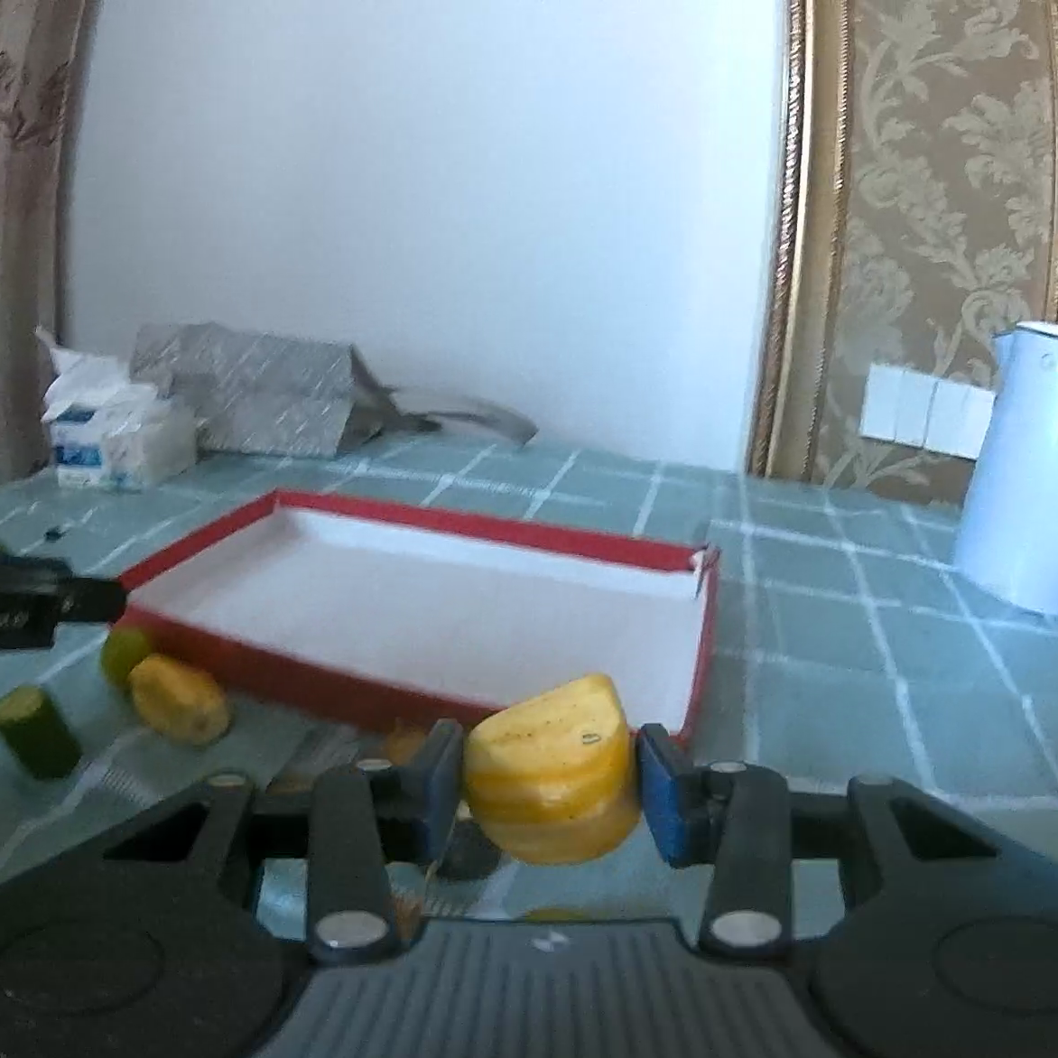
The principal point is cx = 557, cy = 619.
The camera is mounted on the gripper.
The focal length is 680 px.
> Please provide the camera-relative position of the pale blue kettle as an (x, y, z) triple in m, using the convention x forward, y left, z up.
(0.438, -0.402, 0.036)
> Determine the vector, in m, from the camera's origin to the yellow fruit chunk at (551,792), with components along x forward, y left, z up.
(0.120, -0.001, -0.041)
